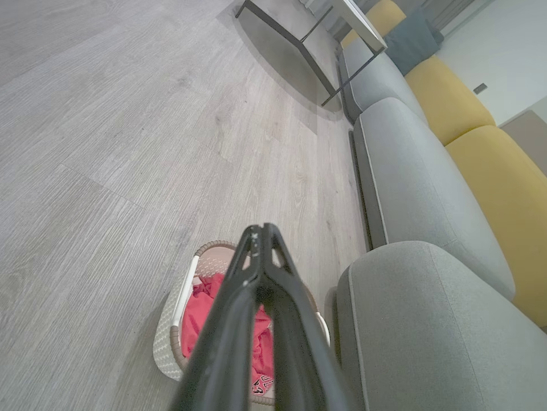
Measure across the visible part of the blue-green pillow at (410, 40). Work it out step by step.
Actual size ≈ 43.6 cm
Endpoints: (398, 24), (424, 59)
Apparent size = √((424 - 398)² + (59 - 24)²) = 44 px
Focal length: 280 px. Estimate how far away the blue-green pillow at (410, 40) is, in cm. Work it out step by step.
Depth = focal length · actual size / apparent size = 280 · 43.6 / 44 = 277.5 cm
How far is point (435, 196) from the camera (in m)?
1.040
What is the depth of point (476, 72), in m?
2.597
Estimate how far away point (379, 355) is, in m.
0.600
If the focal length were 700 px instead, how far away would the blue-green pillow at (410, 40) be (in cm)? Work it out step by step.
Depth = focal length · actual size / apparent size = 700 · 43.6 / 44 = 693.6 cm
